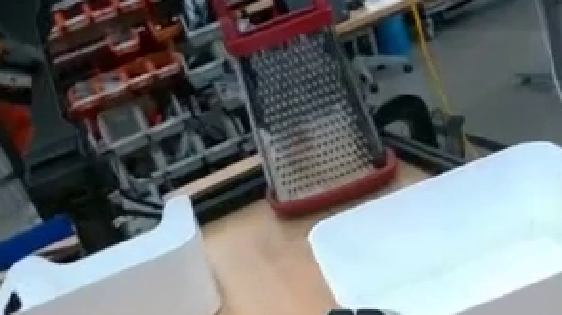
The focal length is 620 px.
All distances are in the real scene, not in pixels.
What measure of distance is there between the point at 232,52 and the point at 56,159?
0.784 ft

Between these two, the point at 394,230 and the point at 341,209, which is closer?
the point at 394,230

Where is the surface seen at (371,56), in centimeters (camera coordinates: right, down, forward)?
(64.1, -70.2, 447.0)

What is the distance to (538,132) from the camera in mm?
2688

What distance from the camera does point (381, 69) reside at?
4.429 metres

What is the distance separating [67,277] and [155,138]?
176.1 cm

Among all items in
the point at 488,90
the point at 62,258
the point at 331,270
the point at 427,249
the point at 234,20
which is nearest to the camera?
the point at 331,270

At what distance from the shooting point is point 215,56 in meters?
2.387

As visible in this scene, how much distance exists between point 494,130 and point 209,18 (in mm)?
1407

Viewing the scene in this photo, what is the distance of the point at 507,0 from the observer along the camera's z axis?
17.066ft

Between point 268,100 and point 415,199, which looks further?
point 268,100

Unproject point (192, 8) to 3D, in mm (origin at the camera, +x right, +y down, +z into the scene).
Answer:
(-320, -531, 2322)

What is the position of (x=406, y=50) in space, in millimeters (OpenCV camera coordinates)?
(874, -735, 4424)

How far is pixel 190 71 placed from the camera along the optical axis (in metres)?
2.361

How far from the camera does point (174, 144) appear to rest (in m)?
2.408

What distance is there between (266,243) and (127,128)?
5.858ft

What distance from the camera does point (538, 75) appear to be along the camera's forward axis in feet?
11.008

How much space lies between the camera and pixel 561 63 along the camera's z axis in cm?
308.8

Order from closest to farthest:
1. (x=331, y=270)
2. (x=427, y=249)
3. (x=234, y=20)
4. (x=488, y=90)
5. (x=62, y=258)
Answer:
1. (x=331, y=270)
2. (x=427, y=249)
3. (x=234, y=20)
4. (x=62, y=258)
5. (x=488, y=90)

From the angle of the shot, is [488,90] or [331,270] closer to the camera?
[331,270]

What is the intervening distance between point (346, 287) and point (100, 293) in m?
0.208

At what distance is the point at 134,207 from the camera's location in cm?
78.5

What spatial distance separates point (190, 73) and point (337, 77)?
1.748m
